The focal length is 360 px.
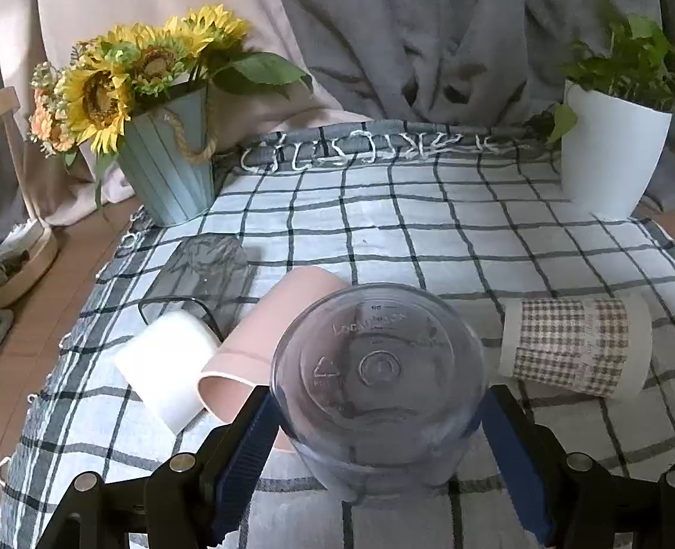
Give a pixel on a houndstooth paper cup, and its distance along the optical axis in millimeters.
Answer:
(576, 346), 167 millimeters

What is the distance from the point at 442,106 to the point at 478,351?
0.470 meters

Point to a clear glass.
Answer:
(207, 272)

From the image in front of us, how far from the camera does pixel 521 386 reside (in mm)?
207

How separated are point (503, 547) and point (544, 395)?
104 millimetres

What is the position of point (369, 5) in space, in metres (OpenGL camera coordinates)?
(0.029, 0.338, -0.362)

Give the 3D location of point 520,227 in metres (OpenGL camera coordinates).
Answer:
(0.188, 0.051, -0.341)

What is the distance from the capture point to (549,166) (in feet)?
1.447

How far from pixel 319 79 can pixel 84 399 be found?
1.705ft

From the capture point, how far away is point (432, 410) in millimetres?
96

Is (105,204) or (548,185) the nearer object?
(548,185)

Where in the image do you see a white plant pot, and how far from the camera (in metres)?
(615, 156), 0.292 metres

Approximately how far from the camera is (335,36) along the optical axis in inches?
17.27

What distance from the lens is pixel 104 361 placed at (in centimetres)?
26.9

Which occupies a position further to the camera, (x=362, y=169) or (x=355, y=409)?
(x=362, y=169)

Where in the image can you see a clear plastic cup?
(378, 369)

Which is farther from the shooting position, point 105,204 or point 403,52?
point 105,204

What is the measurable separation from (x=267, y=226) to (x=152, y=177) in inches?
6.16

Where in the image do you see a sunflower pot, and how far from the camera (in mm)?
[166,156], 369 mm

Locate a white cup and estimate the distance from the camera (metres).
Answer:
[169,363], 0.193 metres

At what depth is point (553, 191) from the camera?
396 mm

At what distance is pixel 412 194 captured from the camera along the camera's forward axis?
0.412m

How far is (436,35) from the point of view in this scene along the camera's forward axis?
15.57 inches
